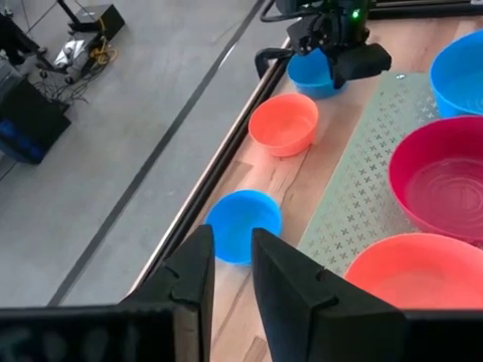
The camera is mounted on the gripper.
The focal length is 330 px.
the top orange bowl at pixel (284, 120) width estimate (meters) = 0.113
